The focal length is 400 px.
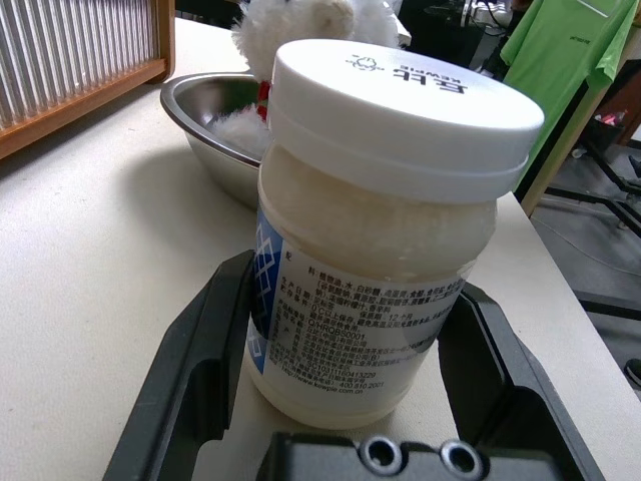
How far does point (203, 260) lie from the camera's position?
0.547 ft

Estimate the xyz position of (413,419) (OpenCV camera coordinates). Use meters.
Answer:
(0.029, 0.056, 0.123)

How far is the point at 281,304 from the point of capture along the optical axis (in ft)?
0.275

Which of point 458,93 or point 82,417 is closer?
point 458,93

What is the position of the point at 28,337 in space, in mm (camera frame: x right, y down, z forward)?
(-93, 30, 124)

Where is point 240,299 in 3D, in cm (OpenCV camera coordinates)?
(-1.7, 1.2, 8.4)

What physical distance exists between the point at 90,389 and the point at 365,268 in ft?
0.302

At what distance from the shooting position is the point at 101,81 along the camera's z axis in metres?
0.259

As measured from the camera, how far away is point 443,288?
77 millimetres

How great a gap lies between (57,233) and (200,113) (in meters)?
0.099

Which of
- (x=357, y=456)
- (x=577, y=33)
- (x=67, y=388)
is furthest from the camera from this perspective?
(x=577, y=33)

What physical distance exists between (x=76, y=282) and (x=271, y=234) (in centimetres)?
10.6

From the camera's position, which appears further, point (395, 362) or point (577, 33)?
point (577, 33)

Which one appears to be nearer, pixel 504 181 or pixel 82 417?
pixel 504 181

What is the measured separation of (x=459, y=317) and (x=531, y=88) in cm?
98.2

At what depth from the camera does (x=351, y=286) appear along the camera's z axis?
74 mm

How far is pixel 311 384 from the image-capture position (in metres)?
0.093

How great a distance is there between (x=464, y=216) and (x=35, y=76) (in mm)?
235

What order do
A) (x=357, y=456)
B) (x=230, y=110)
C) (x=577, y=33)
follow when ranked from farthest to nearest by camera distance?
(x=577, y=33) → (x=230, y=110) → (x=357, y=456)

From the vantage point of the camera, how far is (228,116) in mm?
234

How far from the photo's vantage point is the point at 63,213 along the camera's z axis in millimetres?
179

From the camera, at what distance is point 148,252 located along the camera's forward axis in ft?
0.544

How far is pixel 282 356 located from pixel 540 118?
73 mm
